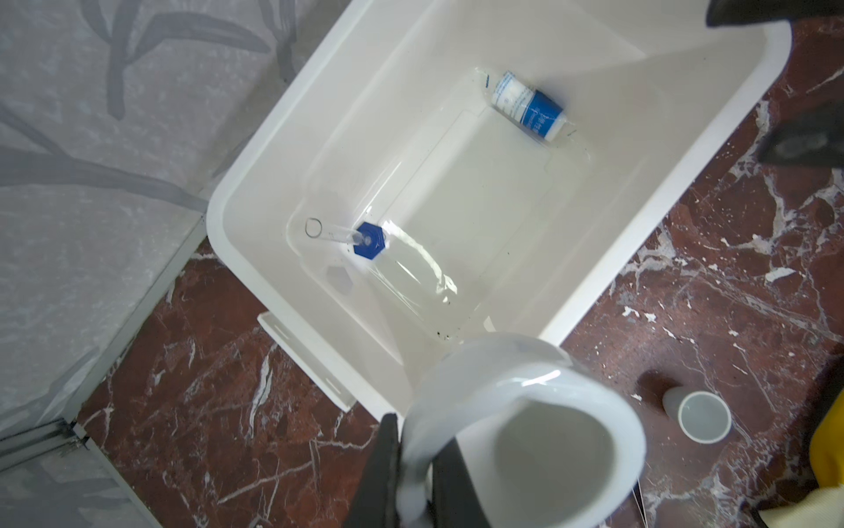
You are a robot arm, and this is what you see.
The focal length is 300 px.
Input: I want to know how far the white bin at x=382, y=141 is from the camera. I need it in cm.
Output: Depth: 31 centimeters.
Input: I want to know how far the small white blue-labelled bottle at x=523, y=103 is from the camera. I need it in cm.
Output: Depth: 32 centimeters.
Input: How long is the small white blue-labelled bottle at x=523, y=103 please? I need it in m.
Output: Roughly 0.12 meters at its longest.
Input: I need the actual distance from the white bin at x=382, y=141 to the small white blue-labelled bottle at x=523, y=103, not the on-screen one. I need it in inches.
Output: Best guess: 6 inches.
